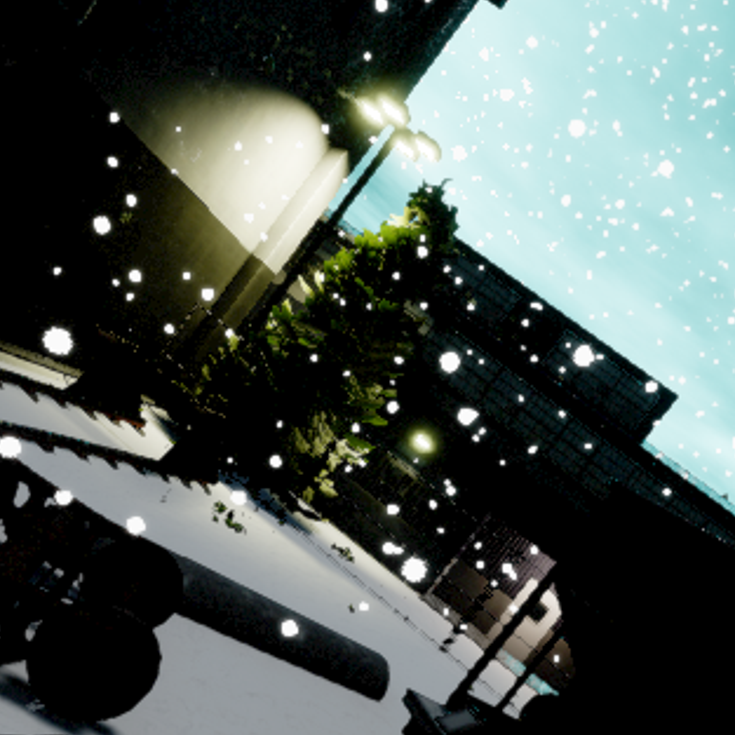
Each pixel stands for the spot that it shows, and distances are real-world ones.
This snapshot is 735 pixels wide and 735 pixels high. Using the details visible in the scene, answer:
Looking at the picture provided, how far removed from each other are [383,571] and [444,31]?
15.5 meters

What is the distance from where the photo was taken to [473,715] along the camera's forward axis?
652 centimetres

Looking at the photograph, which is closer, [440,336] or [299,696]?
[299,696]

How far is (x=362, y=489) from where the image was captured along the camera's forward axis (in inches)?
937

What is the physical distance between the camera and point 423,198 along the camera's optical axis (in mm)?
21139

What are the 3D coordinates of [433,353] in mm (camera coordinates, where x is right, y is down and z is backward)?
(2191, -256, -24464)

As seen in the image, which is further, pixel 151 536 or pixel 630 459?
pixel 630 459

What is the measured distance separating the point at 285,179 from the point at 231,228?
2097 millimetres

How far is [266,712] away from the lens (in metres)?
8.29

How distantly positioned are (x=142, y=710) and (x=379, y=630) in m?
9.22

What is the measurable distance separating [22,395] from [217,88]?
26.4 feet

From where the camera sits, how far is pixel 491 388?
936 inches

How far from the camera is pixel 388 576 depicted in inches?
867

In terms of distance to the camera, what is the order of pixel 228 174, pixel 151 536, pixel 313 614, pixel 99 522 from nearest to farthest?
pixel 99 522 < pixel 151 536 < pixel 313 614 < pixel 228 174

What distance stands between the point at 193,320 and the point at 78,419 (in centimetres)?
768

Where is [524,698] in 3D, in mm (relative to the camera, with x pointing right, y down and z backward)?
(4290, 8979, -18797)

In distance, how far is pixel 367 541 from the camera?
920 inches

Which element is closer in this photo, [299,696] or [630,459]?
[299,696]

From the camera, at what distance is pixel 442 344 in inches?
963

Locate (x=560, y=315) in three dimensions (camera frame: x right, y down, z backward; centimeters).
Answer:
(683, -160, -2673)

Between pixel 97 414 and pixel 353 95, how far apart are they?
11487mm

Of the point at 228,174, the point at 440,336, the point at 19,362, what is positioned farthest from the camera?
the point at 440,336

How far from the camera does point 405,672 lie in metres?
13.6
